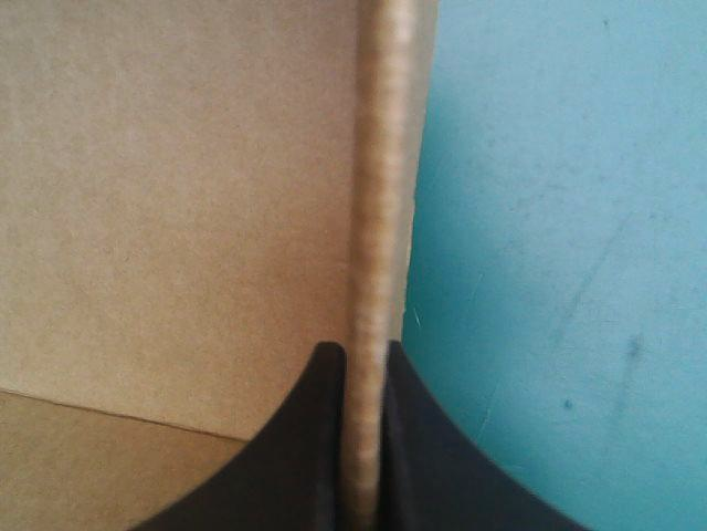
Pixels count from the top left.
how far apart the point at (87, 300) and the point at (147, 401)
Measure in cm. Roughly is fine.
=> 4 cm
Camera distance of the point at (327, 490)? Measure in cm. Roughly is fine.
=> 7 cm
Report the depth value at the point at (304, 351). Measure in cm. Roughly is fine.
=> 18 cm
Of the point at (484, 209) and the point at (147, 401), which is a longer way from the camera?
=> the point at (484, 209)
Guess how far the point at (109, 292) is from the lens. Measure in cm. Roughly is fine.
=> 18 cm
